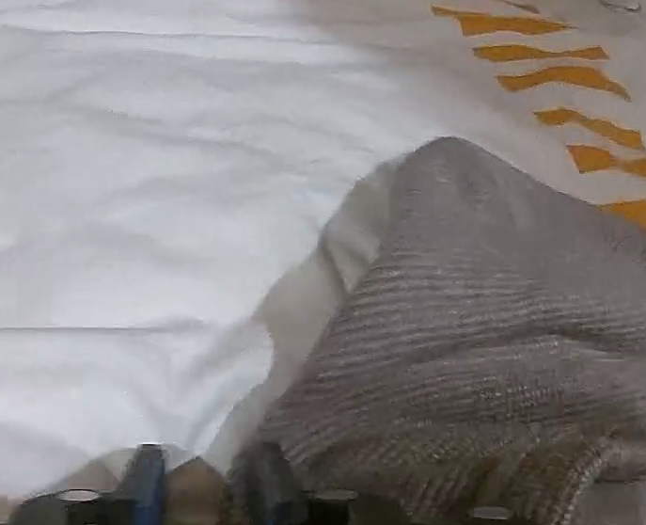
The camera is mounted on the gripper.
If I'm looking through this camera, how far away is pixel (226, 373) (centimeters)? About 16.1 centimetres.
If I'm looking through this camera, how far away is pixel (474, 319) (centimeters)? About 18.7 centimetres.
If I'm looking through this camera, how far away is pixel (92, 31) (centimeters)? About 26.1 centimetres.
If I'm looking through this camera, how far away is pixel (122, 366) (centimeters)? About 15.2 centimetres.
If I'm looking through this camera, how far away is pixel (363, 106) (centimeters)? About 27.8 centimetres.
If I'm looking through this camera, how far away is pixel (142, 275) (centimeters)? About 17.6 centimetres.
